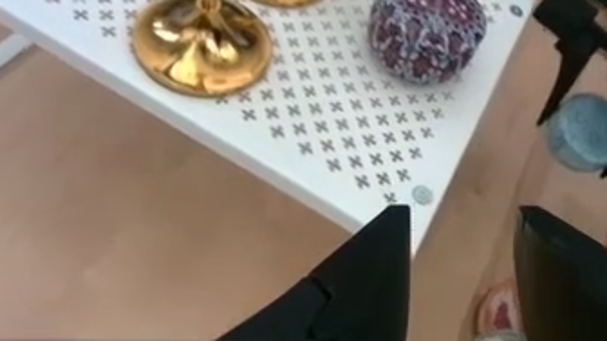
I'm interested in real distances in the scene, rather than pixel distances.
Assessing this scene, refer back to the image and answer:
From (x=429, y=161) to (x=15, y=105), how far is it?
303 mm

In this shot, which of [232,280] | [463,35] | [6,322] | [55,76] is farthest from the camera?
[55,76]

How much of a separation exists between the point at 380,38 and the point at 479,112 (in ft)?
0.241

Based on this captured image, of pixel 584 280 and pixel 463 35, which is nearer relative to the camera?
pixel 584 280

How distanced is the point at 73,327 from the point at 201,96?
178 mm

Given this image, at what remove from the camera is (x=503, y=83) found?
1.834 ft

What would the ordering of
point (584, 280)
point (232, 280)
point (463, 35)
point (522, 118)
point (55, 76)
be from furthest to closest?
point (522, 118) > point (55, 76) > point (232, 280) > point (463, 35) > point (584, 280)

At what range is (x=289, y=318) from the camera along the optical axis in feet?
0.218

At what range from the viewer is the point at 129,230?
0.417 meters

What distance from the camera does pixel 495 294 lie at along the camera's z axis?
40.0cm

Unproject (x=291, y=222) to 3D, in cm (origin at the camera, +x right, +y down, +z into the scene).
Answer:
(-0.6, 3.8, 44.1)

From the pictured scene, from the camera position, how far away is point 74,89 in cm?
46.1

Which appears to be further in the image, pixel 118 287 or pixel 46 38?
pixel 118 287

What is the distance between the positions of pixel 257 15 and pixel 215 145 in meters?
0.074

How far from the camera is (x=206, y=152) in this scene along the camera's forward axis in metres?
0.457

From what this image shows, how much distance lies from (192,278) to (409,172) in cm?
18.1

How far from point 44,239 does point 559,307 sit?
0.380 m

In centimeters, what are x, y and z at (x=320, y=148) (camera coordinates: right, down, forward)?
(1.0, -1.1, 29.4)

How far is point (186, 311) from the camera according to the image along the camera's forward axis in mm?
397

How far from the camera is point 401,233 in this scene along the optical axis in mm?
91

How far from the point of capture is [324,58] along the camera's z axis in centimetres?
32.3

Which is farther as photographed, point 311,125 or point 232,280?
point 232,280

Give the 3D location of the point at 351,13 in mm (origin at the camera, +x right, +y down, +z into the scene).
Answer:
(29, -94, 346)
